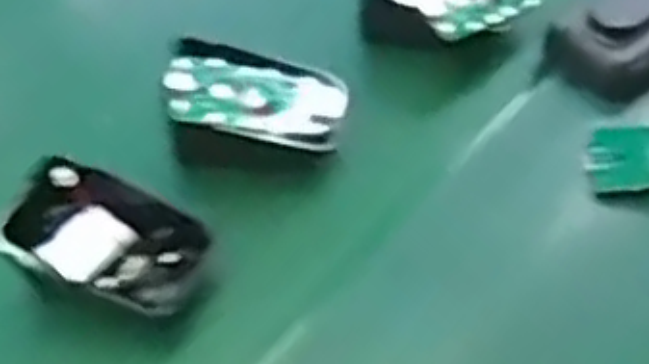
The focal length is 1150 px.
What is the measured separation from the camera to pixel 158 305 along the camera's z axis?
43.6 cm

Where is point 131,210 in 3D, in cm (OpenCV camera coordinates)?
(-6.9, 1.0, 43.7)

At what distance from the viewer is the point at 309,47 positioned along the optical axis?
658mm

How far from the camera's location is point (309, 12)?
65.3 centimetres

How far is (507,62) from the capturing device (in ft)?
1.706

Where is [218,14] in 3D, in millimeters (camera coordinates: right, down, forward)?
(-59, -95, 662)

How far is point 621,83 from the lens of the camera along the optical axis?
0.487 m

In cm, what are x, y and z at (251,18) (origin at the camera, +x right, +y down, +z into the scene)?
(-4.1, -9.3, 66.1)

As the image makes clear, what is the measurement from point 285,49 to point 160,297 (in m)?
0.255

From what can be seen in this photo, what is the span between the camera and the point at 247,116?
1.491ft

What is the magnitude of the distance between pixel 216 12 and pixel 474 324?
0.784ft

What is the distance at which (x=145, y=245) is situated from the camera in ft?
1.435

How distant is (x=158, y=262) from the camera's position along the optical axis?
0.437 m

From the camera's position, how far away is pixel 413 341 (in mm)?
557
